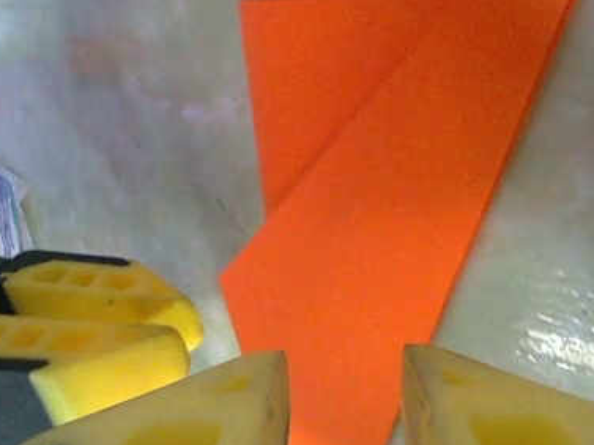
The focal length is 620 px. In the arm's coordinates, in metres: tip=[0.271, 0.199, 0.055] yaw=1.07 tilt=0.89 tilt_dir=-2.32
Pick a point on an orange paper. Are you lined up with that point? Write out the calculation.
Orange paper: pixel (380, 191)
Going straight down, the gripper lands at: (512, 286)
Error right in the picture ≈ -0.026 m
Error up in the picture ≈ 0.016 m
Picture right, in the arm's axes = (cos(yaw), sin(yaw)) = (cos(1.07), sin(1.07)) = (0.480, 0.877)
Picture up, in the arm's axes = (-sin(yaw), cos(yaw)) = (-0.877, 0.480)
Move = error right · picture right + error up · picture up = -0.026 · (0.480, 0.877) + 0.016 · (-0.877, 0.480) = (-0.027, -0.015) m
Target = tip + move = (0.271, 0.199) + (-0.027, -0.015) = (0.244, 0.184) m
Distance to move = √((-0.027)² + (-0.015)²) = 0.031 m
Lined up (within 0.02 m)? 0.031 ≥ 0.02, so no
